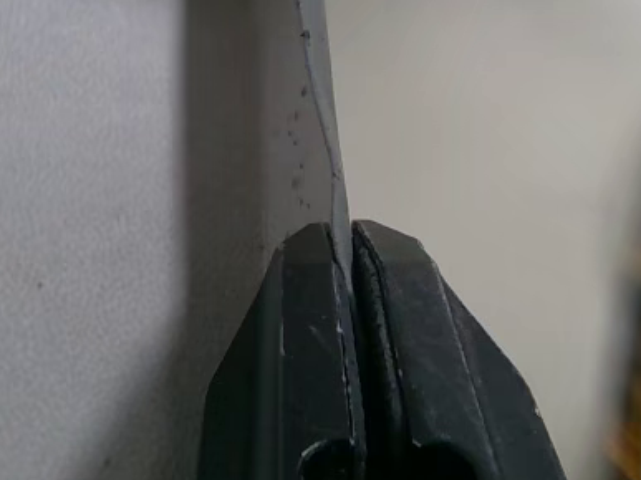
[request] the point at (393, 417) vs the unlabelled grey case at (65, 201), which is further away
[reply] the unlabelled grey case at (65, 201)
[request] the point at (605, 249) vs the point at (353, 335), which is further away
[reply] the point at (605, 249)
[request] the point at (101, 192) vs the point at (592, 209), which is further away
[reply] the point at (592, 209)
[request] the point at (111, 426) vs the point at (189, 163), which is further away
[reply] the point at (189, 163)
